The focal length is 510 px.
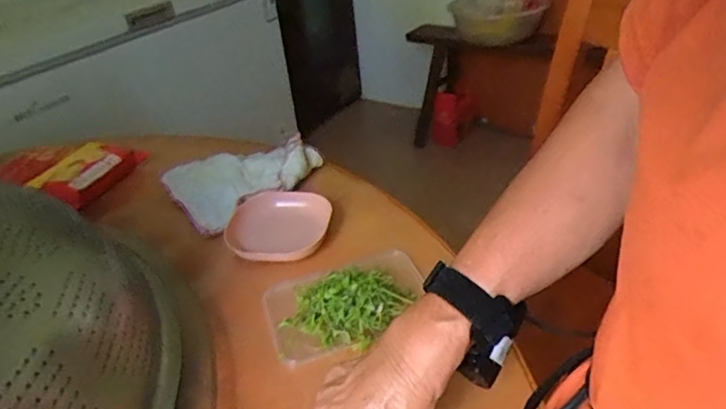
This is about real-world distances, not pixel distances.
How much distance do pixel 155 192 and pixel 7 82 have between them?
2.599 ft

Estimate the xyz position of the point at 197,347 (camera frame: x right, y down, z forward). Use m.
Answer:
(-0.166, 0.144, 0.516)

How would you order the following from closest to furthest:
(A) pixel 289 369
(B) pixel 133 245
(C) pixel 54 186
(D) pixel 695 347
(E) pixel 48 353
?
1. (D) pixel 695 347
2. (E) pixel 48 353
3. (A) pixel 289 369
4. (B) pixel 133 245
5. (C) pixel 54 186

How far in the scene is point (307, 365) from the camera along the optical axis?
19.20 inches

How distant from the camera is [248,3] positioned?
213.9 cm

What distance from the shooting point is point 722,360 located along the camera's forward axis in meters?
0.160

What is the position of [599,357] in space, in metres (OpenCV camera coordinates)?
(0.113, 0.073, 0.244)

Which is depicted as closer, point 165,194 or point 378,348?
point 378,348

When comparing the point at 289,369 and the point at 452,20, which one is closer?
the point at 289,369

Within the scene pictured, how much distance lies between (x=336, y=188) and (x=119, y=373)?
40.2cm

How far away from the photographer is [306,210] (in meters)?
0.685

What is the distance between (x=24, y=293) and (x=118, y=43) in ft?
4.776

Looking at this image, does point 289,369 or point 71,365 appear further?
point 289,369

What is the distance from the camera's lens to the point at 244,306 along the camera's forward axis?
0.584 meters

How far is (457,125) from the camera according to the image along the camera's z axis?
2.533m

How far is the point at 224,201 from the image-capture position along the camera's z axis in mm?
717

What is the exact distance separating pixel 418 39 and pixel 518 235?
227.6 centimetres

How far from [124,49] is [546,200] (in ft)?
5.543

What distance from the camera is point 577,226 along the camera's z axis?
338 mm

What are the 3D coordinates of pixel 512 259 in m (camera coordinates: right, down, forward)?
(0.098, 0.036, 0.338)

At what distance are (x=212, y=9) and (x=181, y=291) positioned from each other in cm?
160.5

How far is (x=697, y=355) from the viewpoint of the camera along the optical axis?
17.0cm

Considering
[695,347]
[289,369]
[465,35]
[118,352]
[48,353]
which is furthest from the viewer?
[465,35]
